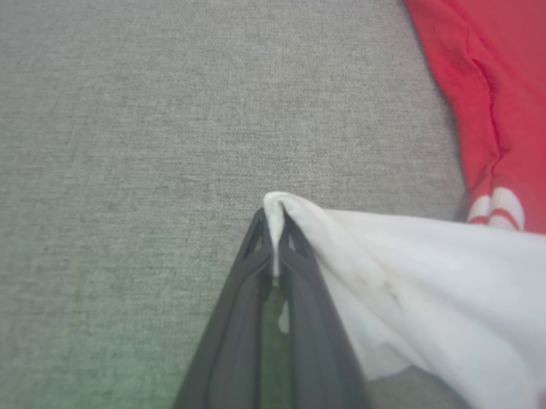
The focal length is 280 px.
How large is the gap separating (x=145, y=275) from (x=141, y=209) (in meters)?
0.024

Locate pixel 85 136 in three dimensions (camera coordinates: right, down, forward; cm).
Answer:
(-7.9, -2.9, 11.7)

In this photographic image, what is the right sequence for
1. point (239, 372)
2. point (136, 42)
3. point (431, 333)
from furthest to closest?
point (136, 42) > point (431, 333) > point (239, 372)

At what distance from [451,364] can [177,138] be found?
0.126m

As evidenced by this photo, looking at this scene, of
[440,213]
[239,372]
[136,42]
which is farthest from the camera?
[136,42]

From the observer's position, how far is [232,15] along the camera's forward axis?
155mm

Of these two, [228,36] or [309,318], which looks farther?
[228,36]

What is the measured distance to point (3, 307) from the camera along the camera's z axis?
0.304 feet

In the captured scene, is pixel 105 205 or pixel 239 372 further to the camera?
pixel 105 205

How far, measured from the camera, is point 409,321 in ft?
0.275

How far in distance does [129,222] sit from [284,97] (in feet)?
0.275

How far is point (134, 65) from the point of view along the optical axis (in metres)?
0.136

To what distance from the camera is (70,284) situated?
0.095 metres

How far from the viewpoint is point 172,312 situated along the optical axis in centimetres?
9.2

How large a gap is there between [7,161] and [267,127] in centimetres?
10.7

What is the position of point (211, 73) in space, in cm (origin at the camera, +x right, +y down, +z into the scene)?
(-3.0, -6.4, 13.3)

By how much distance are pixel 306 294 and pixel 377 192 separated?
58 millimetres

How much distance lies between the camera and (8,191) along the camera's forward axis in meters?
0.108

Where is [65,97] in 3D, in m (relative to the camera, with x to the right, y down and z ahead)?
(-0.095, -0.049, 0.127)

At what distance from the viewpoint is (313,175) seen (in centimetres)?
11.0

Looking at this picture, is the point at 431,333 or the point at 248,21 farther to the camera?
the point at 248,21

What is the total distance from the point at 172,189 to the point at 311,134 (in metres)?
0.061

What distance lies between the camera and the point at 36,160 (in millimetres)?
113
